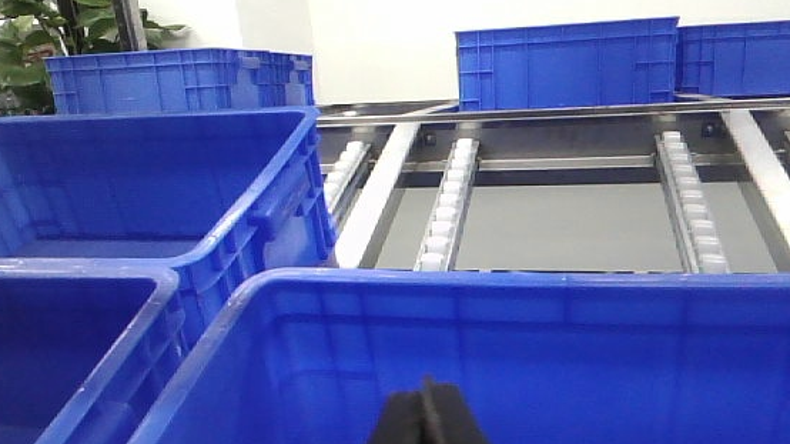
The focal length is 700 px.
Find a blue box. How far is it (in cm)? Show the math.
Pixel: (621, 62)
Endpoints: (459, 72), (674, 59)
Apparent size = sqrt((674 - 459)**2 + (72 - 59)**2) = 215 px
Real size ~ 39.2 cm
Distance = focal length * real size / apparent size = 700 * 39.2 / 215 = 127.6 cm
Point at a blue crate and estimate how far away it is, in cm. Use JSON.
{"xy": [678, 414], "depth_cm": 45.9}
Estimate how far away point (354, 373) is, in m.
0.49
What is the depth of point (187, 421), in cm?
37.8
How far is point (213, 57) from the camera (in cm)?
145.0
